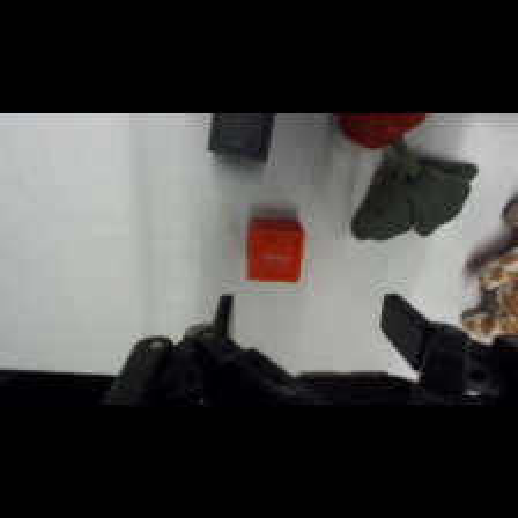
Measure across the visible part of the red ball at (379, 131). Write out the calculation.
Physical size ≈ 5.6 cm
Edge pixels: (341, 131), (410, 131)
Size in the image = 410 − 341 = 69 px
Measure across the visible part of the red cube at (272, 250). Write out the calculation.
Physical size ≈ 5.4 cm
Edge pixels: (248, 250), (301, 250)
Size in the image = 301 − 248 = 53 px
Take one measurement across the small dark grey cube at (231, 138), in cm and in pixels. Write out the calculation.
Physical size ≈ 5.3 cm
Edge pixels: (209, 138), (269, 138)
Size in the image = 269 − 209 = 60 px
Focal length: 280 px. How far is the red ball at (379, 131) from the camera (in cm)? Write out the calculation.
Distance = focal length × physical size / size in the image = 280 × 5.6 / 69 = 22.7 cm
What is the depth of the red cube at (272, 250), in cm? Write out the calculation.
Distance = focal length × physical size / size in the image = 280 × 5.4 / 53 = 28.5 cm
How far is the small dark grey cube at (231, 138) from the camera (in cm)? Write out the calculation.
Distance = focal length × physical size / size in the image = 280 × 5.3 / 60 = 24.7 cm
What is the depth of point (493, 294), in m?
0.333
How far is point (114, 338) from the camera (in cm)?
38.5
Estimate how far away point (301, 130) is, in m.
0.288
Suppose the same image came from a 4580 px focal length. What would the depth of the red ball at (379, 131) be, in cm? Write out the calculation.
Distance = focal length × physical size / size in the image = 4580 × 5.6 / 69 = 371.7 cm
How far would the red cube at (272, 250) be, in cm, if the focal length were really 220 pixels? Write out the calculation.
Distance = focal length × physical size / size in the image = 220 × 5.4 / 53 = 22.4 cm
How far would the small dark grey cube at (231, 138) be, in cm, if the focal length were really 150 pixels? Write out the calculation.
Distance = focal length × physical size / size in the image = 150 × 5.3 / 60 = 13.2 cm
